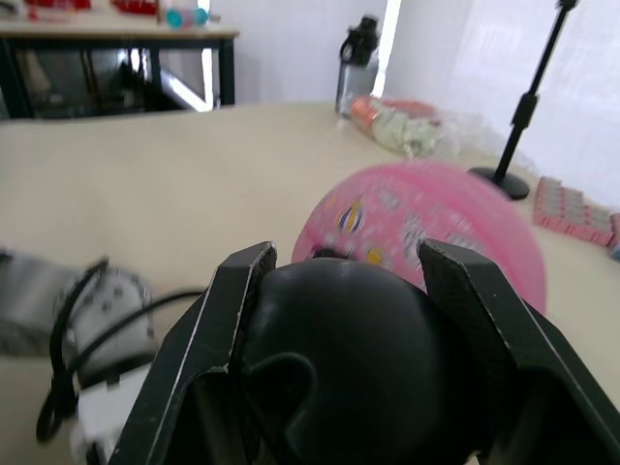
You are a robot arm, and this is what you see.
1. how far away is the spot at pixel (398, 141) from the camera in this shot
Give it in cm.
Around 71 cm
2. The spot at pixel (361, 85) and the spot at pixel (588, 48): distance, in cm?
Around 42 cm
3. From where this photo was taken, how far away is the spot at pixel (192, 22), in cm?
Around 155 cm
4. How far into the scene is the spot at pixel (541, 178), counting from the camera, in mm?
Around 680 mm
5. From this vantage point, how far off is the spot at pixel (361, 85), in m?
Around 0.85 m
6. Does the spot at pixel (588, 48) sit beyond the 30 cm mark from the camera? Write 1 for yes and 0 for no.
1
